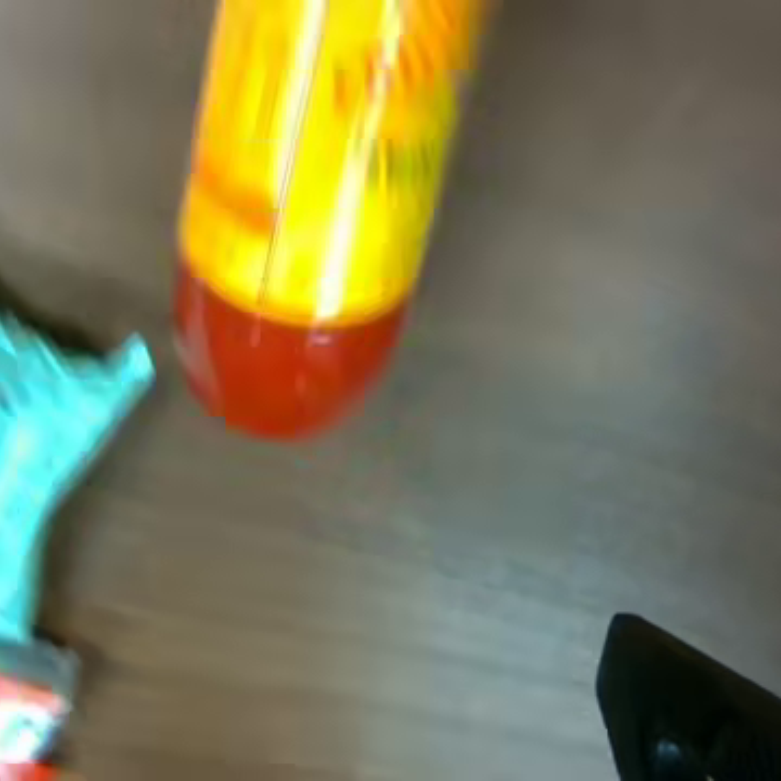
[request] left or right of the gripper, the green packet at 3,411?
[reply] left
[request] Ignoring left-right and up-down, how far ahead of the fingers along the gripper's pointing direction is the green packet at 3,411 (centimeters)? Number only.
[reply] 10.2
